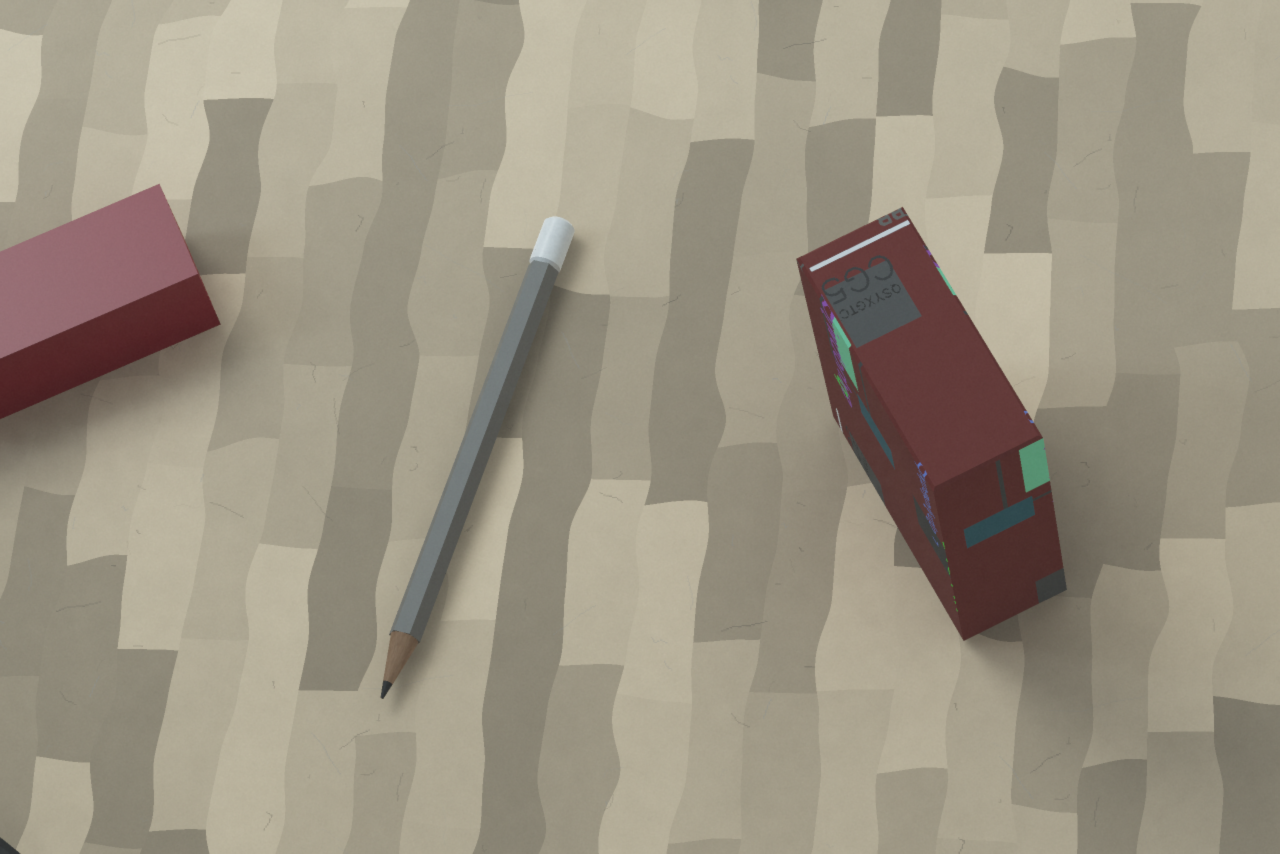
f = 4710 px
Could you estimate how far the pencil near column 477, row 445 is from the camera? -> 1.191m
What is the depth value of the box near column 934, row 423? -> 1.092m
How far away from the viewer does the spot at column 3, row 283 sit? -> 1.213m
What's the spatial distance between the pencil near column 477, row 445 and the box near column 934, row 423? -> 0.148m
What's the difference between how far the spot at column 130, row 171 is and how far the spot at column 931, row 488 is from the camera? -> 0.171m
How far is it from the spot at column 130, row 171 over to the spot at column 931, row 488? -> 0.278m
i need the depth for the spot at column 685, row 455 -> 1.189m
